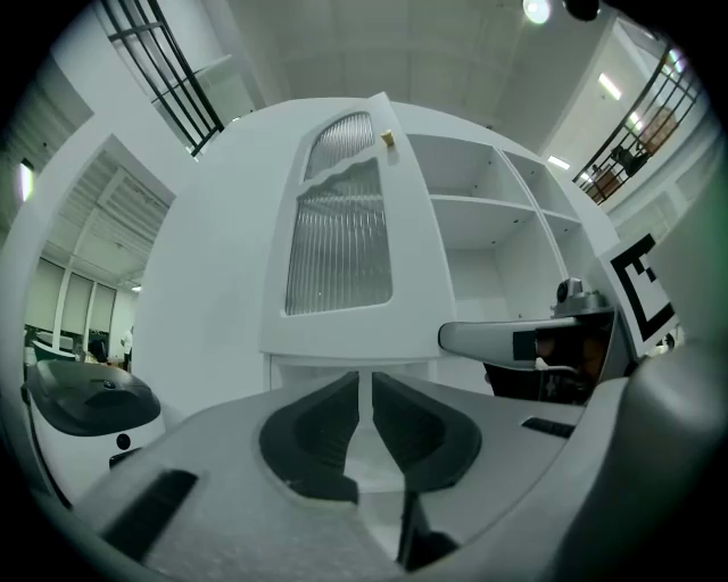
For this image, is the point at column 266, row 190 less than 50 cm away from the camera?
No
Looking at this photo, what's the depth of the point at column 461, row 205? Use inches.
About 14.4 in from the camera.
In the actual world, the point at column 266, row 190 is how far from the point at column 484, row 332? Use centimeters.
Somewhere around 93.5 cm.
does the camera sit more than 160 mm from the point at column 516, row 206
Yes
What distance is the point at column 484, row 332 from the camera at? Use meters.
0.102 m, roughly.
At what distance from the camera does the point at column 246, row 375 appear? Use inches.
Its depth is about 18.0 in.
